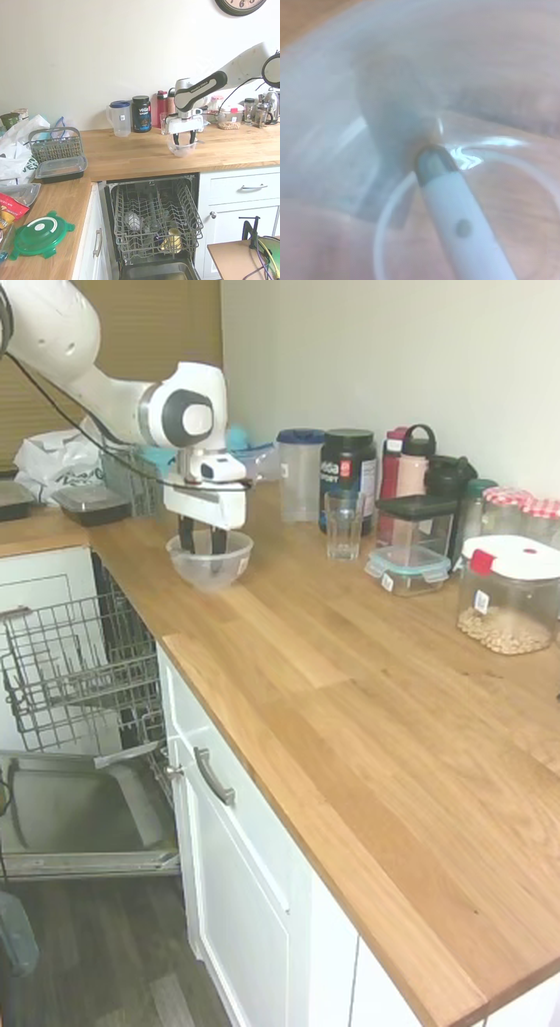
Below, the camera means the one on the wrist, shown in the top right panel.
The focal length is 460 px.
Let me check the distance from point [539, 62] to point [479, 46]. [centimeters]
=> 2.4 centimeters.
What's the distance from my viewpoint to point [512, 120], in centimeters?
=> 18.4 centimeters.
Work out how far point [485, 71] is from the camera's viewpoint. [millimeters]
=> 184 millimeters.
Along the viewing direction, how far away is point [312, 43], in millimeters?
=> 181 millimeters.
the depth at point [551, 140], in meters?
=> 0.185 meters.
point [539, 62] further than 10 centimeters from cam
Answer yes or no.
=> Yes.
